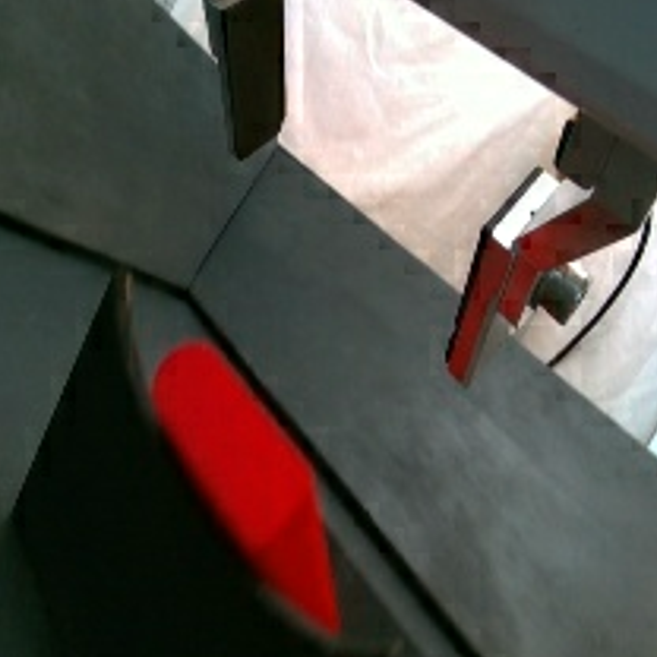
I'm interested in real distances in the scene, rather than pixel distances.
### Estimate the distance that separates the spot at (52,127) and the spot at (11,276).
0.113 m

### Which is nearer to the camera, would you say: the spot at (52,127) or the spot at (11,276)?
The spot at (11,276)

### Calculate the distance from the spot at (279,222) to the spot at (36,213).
0.239 m

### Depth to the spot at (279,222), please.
0.522 m

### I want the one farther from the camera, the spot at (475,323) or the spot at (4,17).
The spot at (4,17)

